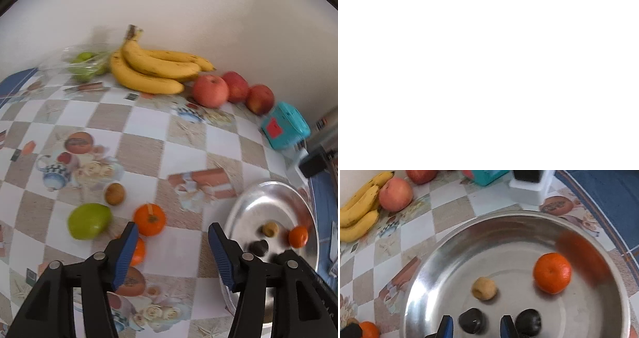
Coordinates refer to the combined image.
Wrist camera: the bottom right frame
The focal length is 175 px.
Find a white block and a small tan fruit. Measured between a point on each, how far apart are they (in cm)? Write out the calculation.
White block: at (531, 192), depth ~ 20.6 cm
Small tan fruit: at (484, 289), depth ~ 17.5 cm
Gap in the image plane ~ 14.2 cm
Depth gap = 20.6 - 17.5 = 3.1 cm
Straight-line distance = sqrt(gap in the image plane**2 + depth gap**2) = sqrt(14.2**2 + 3.1**2) = 14.5 cm
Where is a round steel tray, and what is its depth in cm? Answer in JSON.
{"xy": [447, 256], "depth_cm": 20.8}
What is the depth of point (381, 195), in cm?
28.5
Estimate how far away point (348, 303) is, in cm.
27.2
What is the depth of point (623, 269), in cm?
15.1
